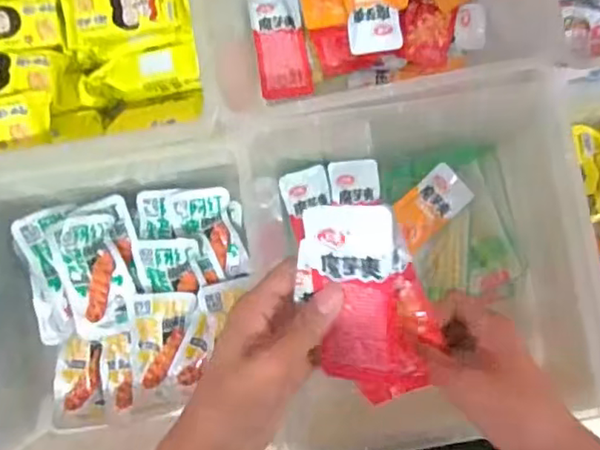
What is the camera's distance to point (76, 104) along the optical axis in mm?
584

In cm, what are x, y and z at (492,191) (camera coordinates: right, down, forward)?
(21.5, -3.7, 63.3)

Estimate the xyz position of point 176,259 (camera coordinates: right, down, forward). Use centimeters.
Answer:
(-12.9, 3.6, 65.2)

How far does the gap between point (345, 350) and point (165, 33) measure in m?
0.359

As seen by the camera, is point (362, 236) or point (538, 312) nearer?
point (362, 236)

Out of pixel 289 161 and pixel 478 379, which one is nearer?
pixel 478 379

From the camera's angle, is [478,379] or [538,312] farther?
[538,312]

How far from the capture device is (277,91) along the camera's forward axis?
601 mm

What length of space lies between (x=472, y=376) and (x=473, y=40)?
0.363 m

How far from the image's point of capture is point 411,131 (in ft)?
2.054

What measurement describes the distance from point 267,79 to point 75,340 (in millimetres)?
353

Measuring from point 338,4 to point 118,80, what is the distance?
0.757 ft

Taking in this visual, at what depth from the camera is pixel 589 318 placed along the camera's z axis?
49.7 centimetres

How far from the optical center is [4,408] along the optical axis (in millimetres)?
651

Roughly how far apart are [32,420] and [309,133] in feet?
1.419

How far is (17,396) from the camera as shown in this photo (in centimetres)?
67.5

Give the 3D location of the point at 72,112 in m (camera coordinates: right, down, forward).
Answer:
(-0.214, -0.108, 0.582)

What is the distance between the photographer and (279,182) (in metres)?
0.618

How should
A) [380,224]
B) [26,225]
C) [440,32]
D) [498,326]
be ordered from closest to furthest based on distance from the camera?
[380,224] → [498,326] → [440,32] → [26,225]

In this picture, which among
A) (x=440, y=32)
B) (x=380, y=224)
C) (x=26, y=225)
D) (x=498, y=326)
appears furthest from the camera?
(x=26, y=225)

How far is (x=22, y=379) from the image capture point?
27.14 inches

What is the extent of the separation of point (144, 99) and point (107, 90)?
36 millimetres

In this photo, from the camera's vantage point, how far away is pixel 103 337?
678mm
